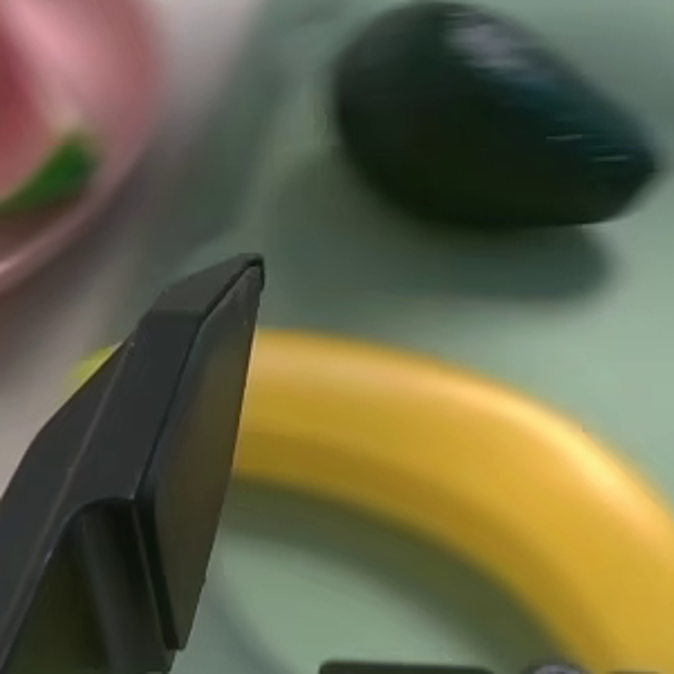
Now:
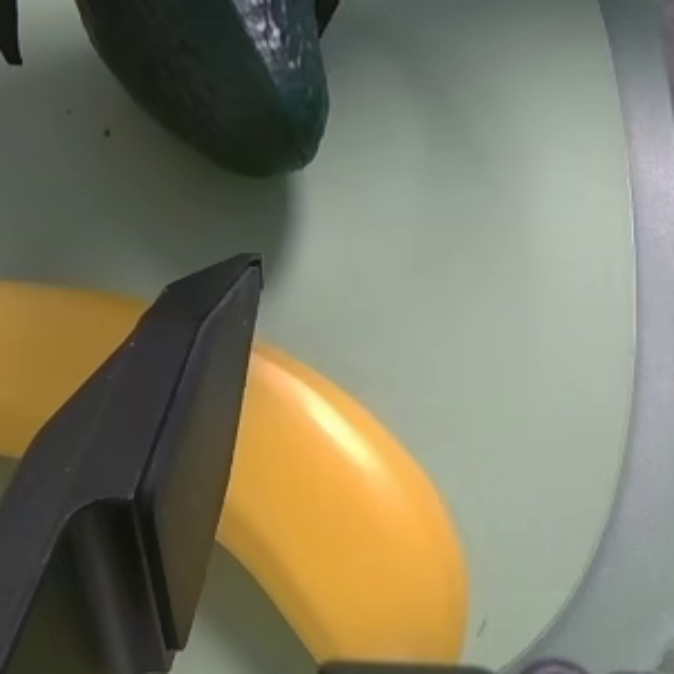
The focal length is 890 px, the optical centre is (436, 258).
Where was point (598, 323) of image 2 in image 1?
out of view
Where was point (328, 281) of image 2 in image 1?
[571, 351]
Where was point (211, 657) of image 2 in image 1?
out of view
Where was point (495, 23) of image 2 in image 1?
out of view
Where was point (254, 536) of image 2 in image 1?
[562, 571]
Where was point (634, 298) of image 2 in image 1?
out of view
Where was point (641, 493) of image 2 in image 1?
out of view
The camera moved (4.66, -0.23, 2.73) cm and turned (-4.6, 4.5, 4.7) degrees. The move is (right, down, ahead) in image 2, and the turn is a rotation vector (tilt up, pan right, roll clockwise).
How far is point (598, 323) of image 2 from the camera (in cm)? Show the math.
In image 1: out of view, so can't triangulate
Estimated depth ≈ 22.4 cm
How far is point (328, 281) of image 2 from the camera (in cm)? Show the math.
In image 1: (571, 351)
Lens distortion: small
With the camera's turn undone = (571, 351) rotated by (4.6, -4.5, -4.7) degrees = (504, 270)
Shift in x = 504 - 328 = 176 px
Pixels from centre = 504 - 436 = 68 px
Depth = (focal length * move right - pixels from centre * move ahead) / shift = (890 * 4.66 - 68 * 2.73) / 176 = (4147.4 - 185.64) / 176 = 3961.76 / 176 = 22.5 cm
